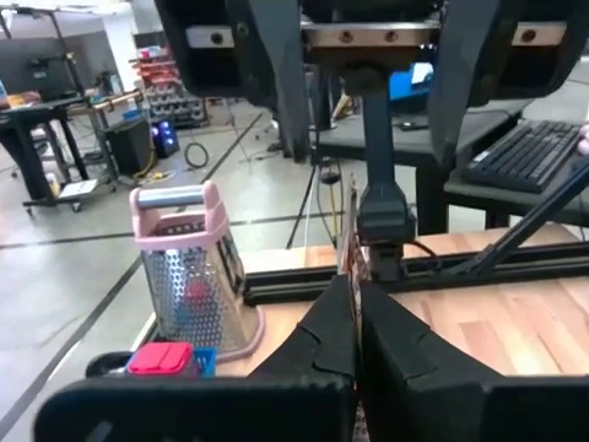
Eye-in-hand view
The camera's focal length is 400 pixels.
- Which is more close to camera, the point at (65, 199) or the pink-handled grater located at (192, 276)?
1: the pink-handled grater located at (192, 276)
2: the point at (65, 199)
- 1
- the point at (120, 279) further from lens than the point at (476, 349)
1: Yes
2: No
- 1
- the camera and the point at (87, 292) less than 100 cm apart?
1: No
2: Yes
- 1
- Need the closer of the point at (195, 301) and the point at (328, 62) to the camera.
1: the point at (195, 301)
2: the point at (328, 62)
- 2
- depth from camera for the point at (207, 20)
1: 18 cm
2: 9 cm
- 1
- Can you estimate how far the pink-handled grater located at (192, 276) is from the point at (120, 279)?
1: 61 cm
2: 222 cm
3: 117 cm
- 2
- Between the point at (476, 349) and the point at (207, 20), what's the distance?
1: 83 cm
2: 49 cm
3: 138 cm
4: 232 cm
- 2
